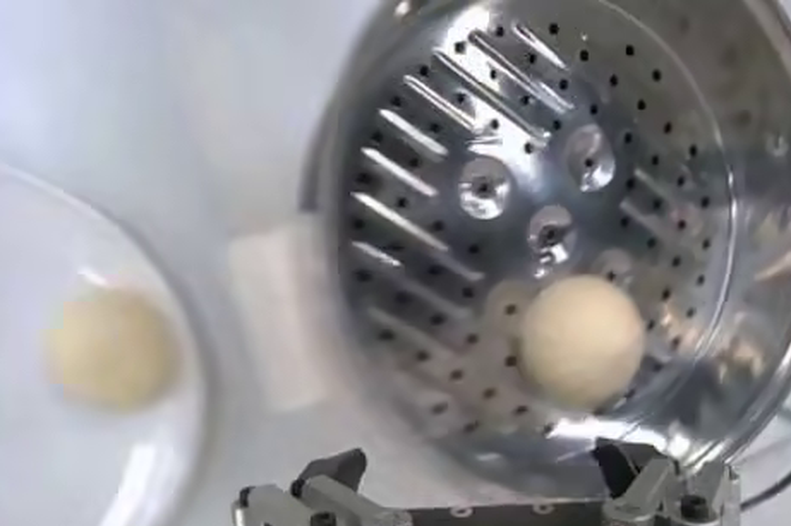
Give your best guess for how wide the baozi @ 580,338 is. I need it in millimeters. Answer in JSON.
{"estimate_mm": 74}
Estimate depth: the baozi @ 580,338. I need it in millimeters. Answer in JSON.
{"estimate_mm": 318}
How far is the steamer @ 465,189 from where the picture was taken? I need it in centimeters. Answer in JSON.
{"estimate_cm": 32.9}
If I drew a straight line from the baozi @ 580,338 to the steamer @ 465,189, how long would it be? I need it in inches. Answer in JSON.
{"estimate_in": 4.3}
